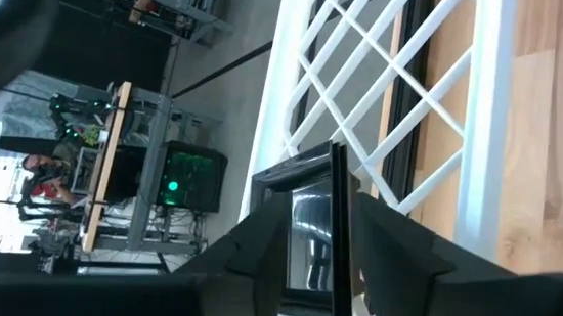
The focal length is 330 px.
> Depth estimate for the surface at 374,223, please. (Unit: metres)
It's about 0.084m away.
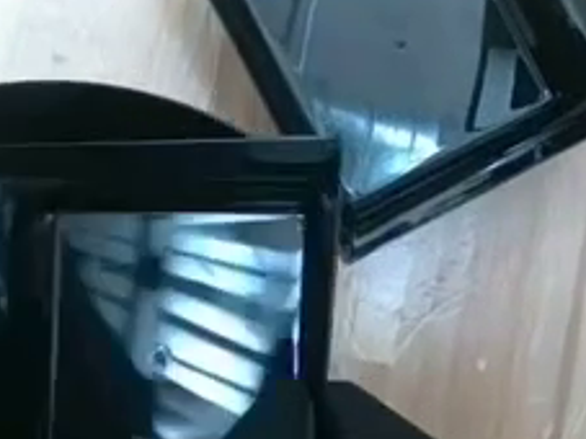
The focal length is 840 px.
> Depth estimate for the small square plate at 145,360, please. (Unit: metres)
It's about 0.113m away.
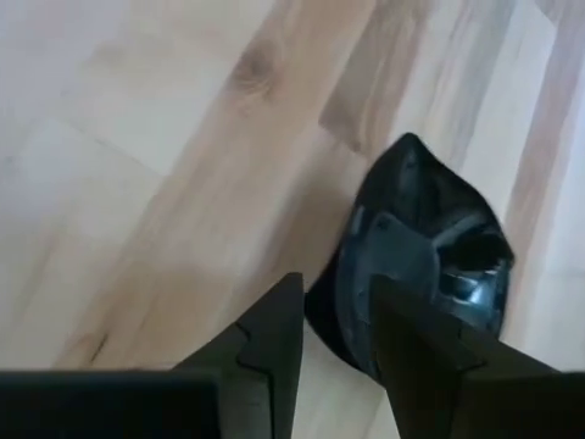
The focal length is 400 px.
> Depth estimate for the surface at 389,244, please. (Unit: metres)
It's about 0.148m away.
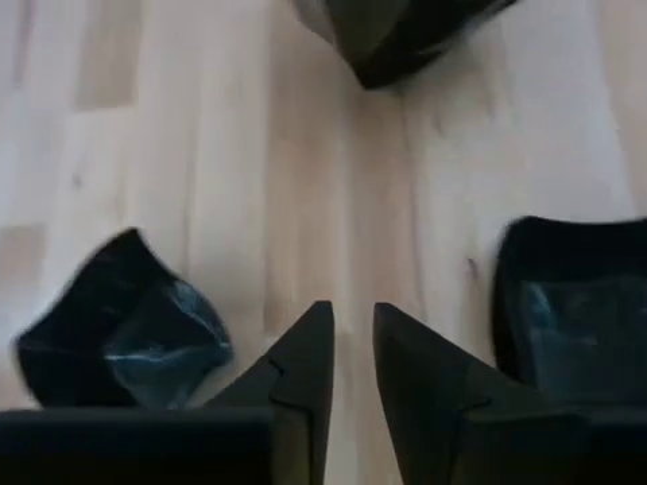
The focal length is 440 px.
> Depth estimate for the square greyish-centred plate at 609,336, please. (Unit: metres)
It's about 0.159m away.
